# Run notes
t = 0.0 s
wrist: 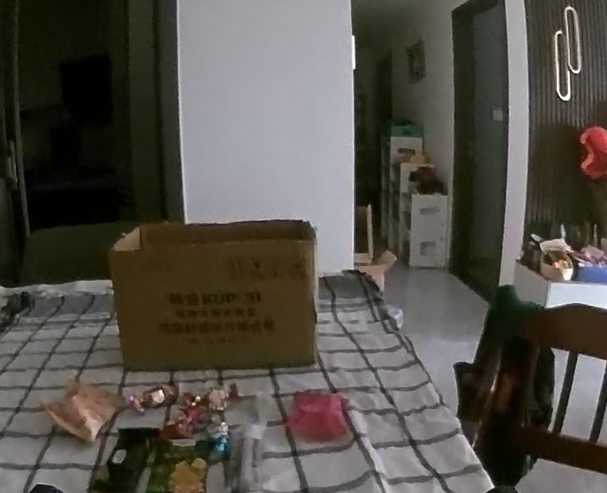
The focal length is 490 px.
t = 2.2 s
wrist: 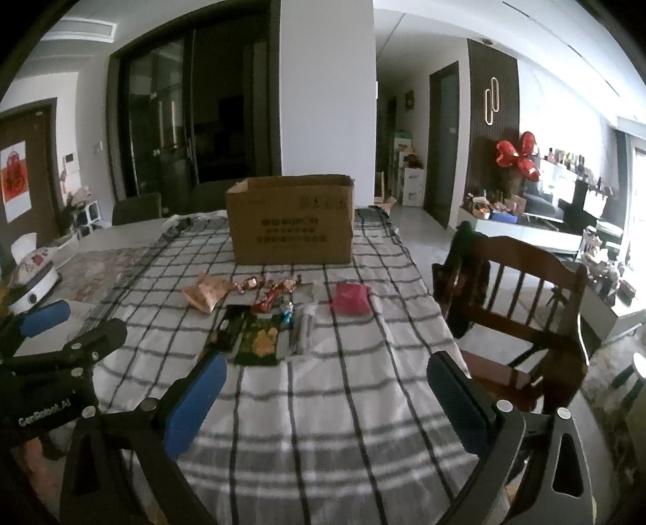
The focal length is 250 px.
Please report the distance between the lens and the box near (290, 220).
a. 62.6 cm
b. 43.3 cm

b

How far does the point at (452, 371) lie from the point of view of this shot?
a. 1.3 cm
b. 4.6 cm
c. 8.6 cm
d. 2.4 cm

c

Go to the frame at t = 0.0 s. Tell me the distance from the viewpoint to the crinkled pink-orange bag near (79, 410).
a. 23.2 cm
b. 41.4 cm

b

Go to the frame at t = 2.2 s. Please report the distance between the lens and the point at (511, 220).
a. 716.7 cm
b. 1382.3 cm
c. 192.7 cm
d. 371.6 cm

c

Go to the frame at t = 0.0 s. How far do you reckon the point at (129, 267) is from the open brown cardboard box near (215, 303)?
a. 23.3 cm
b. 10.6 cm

b

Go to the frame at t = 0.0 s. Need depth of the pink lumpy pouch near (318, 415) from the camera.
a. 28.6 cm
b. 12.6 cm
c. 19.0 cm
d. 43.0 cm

d

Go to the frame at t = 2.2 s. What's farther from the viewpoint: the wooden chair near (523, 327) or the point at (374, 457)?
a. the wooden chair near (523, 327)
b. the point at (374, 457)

a

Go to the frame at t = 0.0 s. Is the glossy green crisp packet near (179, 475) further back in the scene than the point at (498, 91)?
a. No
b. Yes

a

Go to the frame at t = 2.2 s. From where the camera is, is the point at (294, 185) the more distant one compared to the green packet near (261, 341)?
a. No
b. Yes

b

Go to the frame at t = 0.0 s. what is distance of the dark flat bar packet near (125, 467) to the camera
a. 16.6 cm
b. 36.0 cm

b

